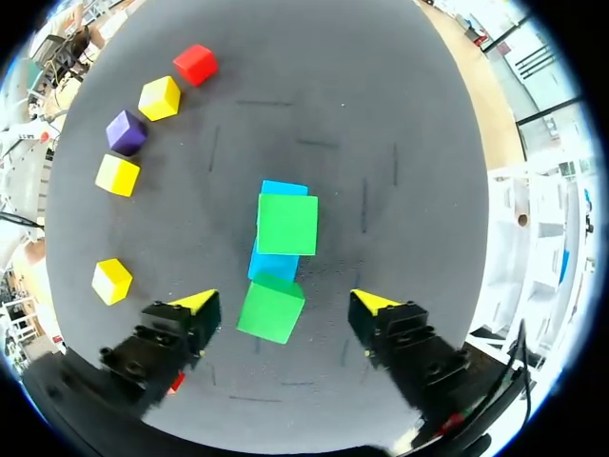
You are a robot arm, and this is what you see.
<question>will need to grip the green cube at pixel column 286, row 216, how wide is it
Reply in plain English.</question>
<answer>For the green cube at pixel column 286, row 216, the width is 1.1 inches.</answer>
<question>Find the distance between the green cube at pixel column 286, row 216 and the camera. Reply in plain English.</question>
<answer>The camera depth at the green cube at pixel column 286, row 216 is 3.9 inches.</answer>
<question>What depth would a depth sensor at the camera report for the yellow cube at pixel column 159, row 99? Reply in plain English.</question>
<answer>The camera sees the yellow cube at pixel column 159, row 99 at a depth of 4.8 inches.</answer>
